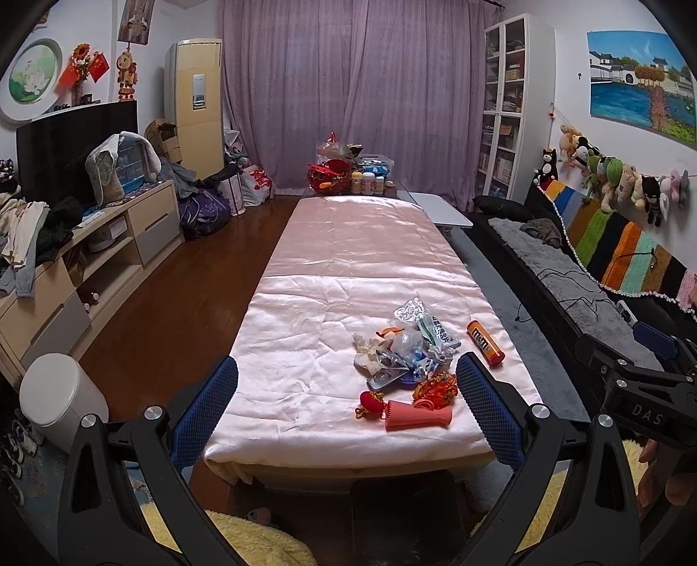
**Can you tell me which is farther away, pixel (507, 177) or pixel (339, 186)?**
Pixel (507, 177).

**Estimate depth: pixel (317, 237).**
About 82 cm.

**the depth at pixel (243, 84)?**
About 188 cm.

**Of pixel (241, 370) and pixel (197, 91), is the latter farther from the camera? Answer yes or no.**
Yes.

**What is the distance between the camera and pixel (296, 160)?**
About 239 cm.

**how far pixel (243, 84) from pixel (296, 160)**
About 98 cm.

